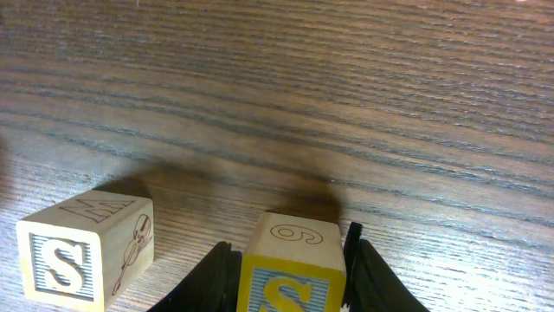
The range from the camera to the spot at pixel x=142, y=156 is 114 millimetres.
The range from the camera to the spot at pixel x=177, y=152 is 111 millimetres.
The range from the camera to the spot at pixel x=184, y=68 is 105 millimetres.
